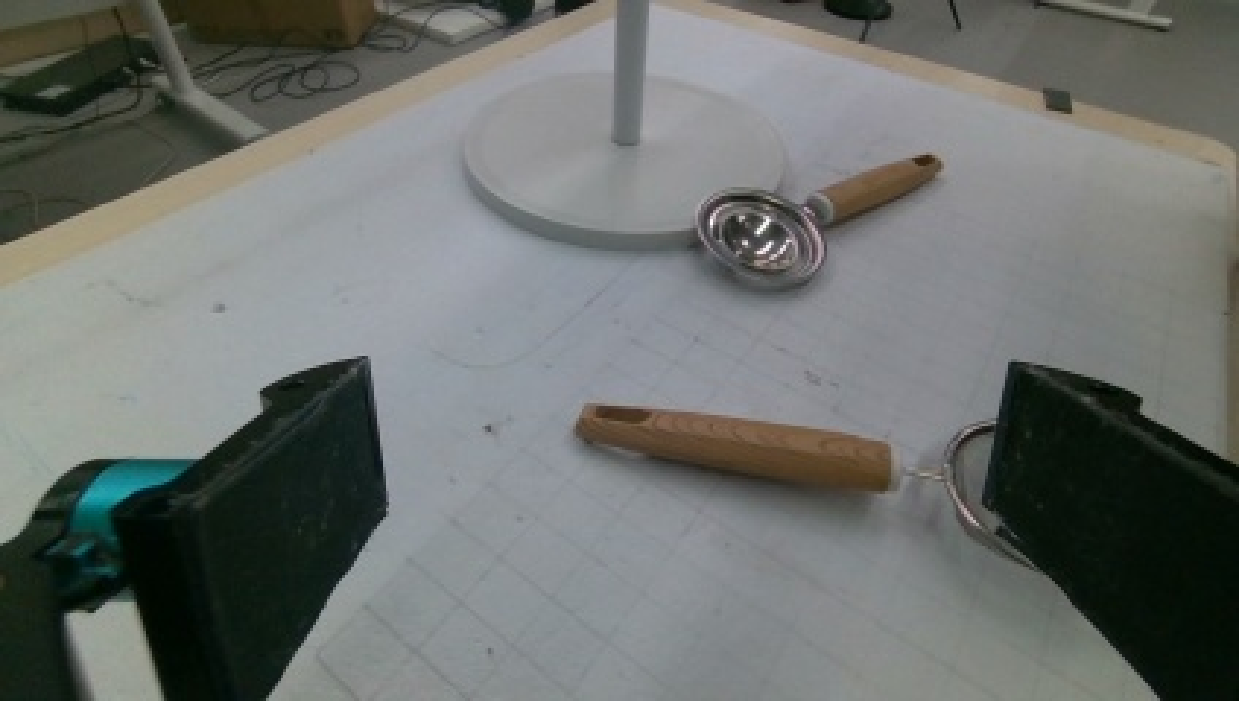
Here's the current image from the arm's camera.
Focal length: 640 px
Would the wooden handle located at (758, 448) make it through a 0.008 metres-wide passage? No.
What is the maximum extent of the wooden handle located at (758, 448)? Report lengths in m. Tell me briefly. That's around 0.119 metres.
